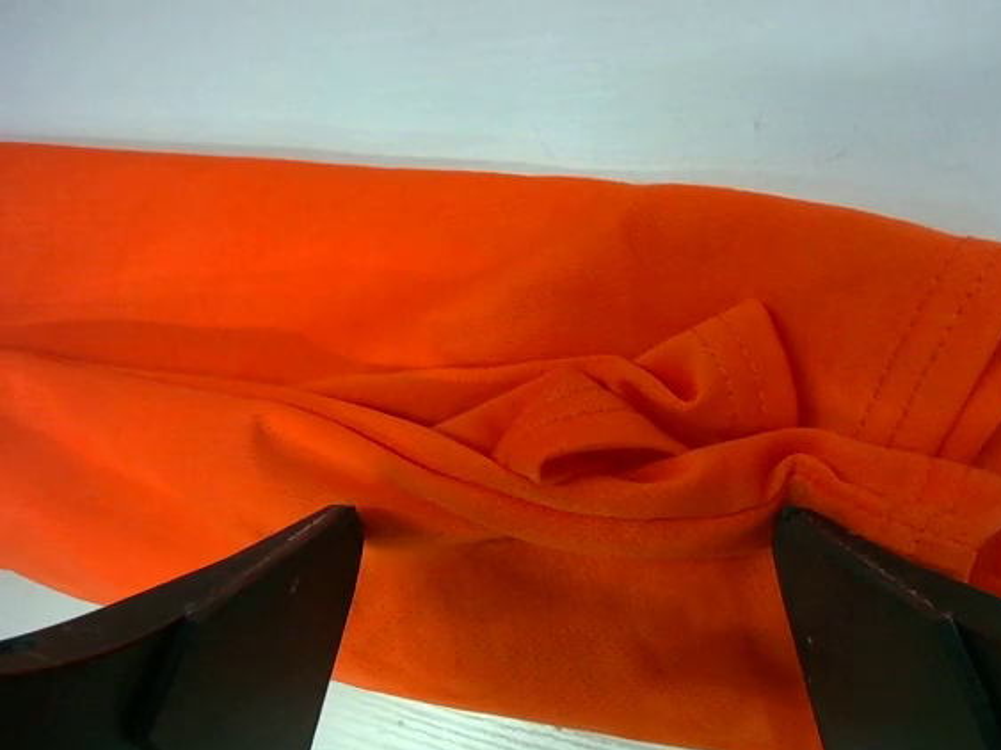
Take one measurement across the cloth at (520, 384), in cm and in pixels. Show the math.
Real size ~ 12.0 cm
Edge pixels: (498, 713), (535, 177)
Size in pixels = sqrt((535 - 498)**2 + (713 - 177)**2) = 537 px
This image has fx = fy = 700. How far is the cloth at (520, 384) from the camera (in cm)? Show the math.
Depth = focal length * real size / size in pixels = 700 * 12.0 / 537 = 15.6 cm
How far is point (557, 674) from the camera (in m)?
0.149
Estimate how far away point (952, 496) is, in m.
0.122
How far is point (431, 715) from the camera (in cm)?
19.1
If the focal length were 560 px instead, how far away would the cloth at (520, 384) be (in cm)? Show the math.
Depth = focal length * real size / size in pixels = 560 * 12.0 / 537 = 12.5 cm
